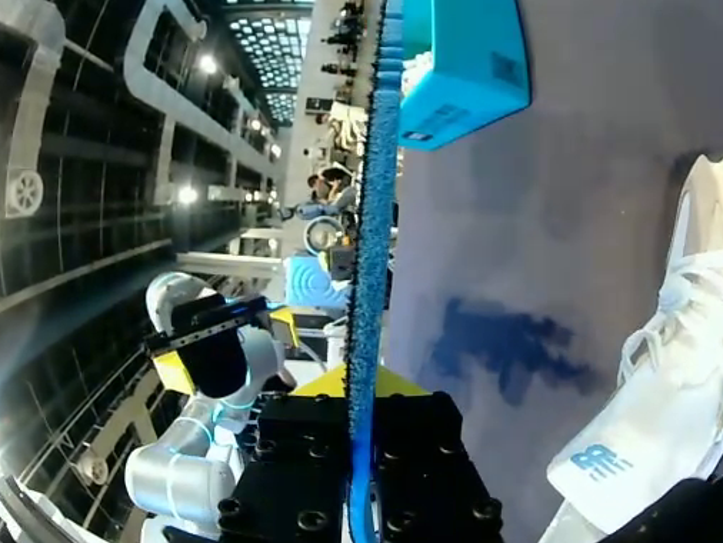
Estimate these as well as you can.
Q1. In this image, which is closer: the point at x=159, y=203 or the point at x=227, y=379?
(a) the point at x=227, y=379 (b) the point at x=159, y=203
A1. a

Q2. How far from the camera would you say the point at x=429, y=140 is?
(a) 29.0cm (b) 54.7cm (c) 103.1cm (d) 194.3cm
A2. b

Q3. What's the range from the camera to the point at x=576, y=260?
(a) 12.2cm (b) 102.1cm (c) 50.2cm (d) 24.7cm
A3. d

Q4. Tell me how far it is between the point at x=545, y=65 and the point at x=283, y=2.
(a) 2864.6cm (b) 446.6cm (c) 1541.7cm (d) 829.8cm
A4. d

